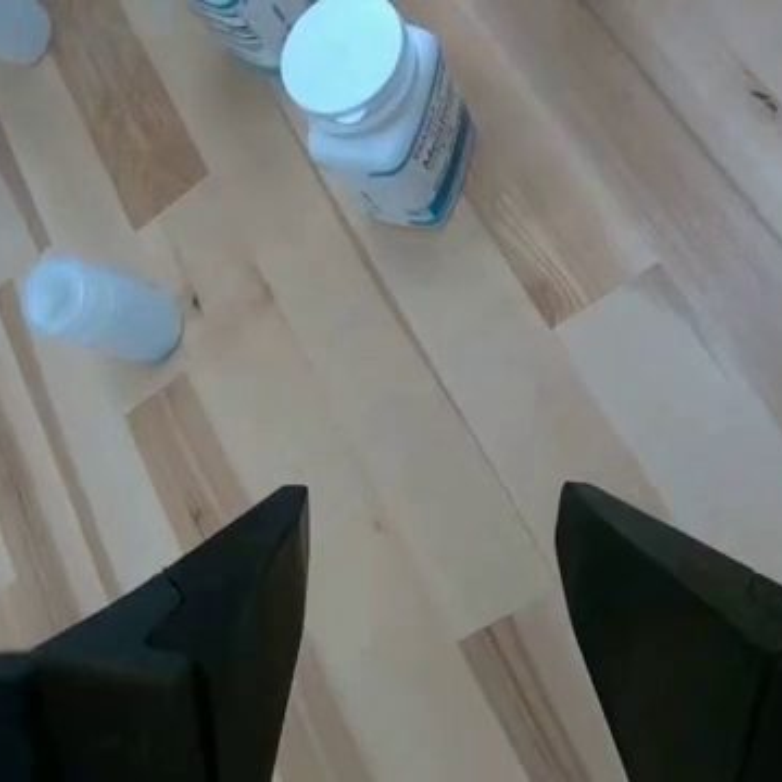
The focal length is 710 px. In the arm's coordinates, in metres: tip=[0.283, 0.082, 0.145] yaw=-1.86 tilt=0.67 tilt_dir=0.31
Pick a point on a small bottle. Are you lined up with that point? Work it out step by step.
Small bottle: at (392, 131)
Spot straight below the gripper: (584, 522)
Gap right in the image ≈ -0.040 m
Gap up in the image ≈ 0.118 m
Image right, in the arm's axes = (cos(yaw), sin(yaw)) = (cos(-1.86), sin(-1.86)) = (-0.285, -0.958)
Image up, in the arm's axes = (-sin(yaw), cos(yaw)) = (0.958, -0.285)
Move = gap right * image right + gap up * image up = -0.040 * (-0.285, -0.958) + 0.118 * (0.958, -0.285) = (0.124, 0.005) m
Target = tip + move = (0.283, 0.082) + (0.124, 0.005) = (0.407, 0.087) m
Length of the move = sqrt(0.124^2 + 0.005^2) = 0.124 m
Lined up (within 0.02 m)? 0.124 >= 0.02, so no
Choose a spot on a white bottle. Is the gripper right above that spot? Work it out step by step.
White bottle: at (92, 307)
Spot straight below the gripper: (584, 522)
Gap right in the image ≈ -0.167 m
Gap up in the image ≈ 0.081 m
Image right, in the arm's axes = (cos(yaw), sin(yaw)) = (cos(-1.86), sin(-1.86)) = (-0.285, -0.958)
Image up, in the arm's axes = (-sin(yaw), cos(yaw)) = (0.958, -0.285)
Move = gap right * image right + gap up * image up = -0.167 * (-0.285, -0.958) + 0.081 * (0.958, -0.285) = (0.125, 0.137) m
Target = tip + move = (0.283, 0.082) + (0.125, 0.137) = (0.408, 0.219) m
Length of the move = sqrt(0.125^2 + 0.137^2) = 0.185 m
Lined up (within 0.02 m)? 0.185 >= 0.02, so no
